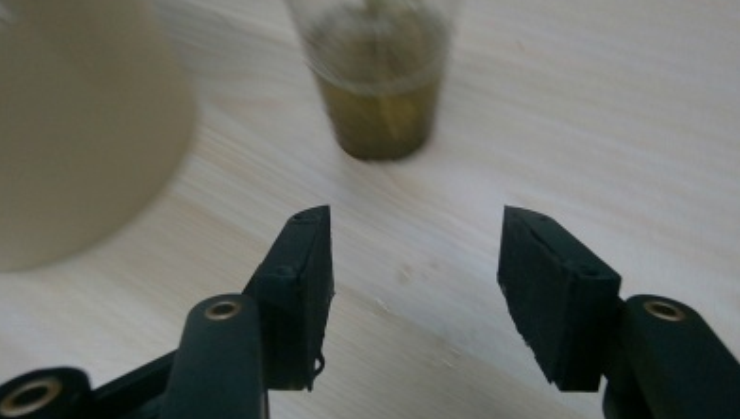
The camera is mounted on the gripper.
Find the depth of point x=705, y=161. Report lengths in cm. It's roughly 17.8 centimetres from the lens.
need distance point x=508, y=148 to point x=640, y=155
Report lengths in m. I'd say 0.059 metres.
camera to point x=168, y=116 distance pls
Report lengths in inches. Roughly 7.4 inches from the viewpoint.
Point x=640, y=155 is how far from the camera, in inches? Roughly 7.2 inches.
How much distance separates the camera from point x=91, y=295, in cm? The camera is 16.8 centimetres from point x=91, y=295.
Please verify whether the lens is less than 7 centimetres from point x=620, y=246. no
